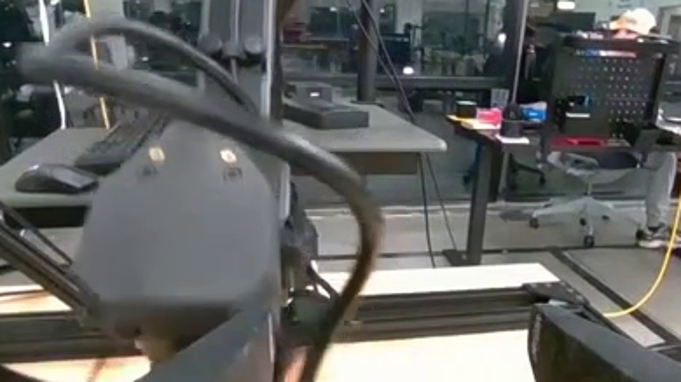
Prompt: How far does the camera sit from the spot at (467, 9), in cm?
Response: 351 cm

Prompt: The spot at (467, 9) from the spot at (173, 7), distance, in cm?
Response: 172 cm

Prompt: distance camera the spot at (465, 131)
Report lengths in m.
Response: 2.42 m

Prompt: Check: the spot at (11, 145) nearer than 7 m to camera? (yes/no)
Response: Yes

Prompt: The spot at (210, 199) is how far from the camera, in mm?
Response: 177 mm

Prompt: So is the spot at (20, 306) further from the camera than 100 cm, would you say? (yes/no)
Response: No

